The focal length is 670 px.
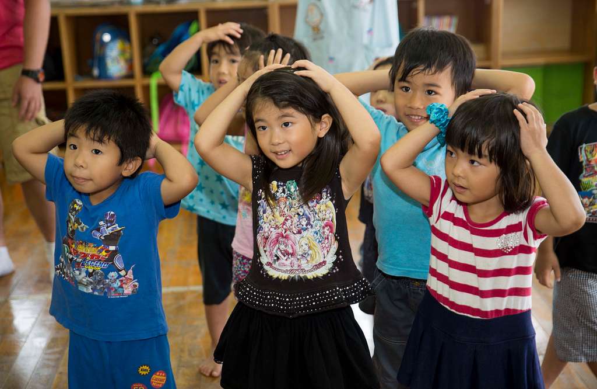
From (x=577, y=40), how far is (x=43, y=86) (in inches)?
165

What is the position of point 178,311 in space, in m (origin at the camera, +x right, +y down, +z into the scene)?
(-0.53, 0.52, 2.97)

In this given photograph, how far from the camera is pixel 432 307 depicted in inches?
64.9

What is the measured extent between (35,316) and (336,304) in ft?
5.87

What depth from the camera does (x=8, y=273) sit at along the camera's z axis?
3340 millimetres

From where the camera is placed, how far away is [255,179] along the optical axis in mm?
1711

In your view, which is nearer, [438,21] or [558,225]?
[558,225]

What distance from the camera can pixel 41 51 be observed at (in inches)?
117

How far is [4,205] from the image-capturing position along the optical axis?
4.50 meters

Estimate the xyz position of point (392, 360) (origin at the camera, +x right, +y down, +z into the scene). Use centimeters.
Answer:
(26, 47, 189)

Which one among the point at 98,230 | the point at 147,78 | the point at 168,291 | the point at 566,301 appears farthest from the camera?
the point at 147,78

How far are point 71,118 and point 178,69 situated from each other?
2.40ft

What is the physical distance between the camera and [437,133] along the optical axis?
1648 millimetres

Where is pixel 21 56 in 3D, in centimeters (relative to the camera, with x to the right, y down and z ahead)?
(-131, -65, 318)

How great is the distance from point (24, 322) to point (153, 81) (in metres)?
2.60

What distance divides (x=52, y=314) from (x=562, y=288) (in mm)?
1542

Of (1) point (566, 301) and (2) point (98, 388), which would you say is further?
(1) point (566, 301)

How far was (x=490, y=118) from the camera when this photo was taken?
1.51m

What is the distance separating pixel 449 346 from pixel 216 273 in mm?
1030

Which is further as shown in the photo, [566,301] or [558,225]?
[566,301]

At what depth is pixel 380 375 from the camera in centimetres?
193

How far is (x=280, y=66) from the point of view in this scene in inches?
67.1

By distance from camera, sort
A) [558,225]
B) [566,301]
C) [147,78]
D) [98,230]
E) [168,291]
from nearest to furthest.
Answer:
[558,225]
[98,230]
[566,301]
[168,291]
[147,78]
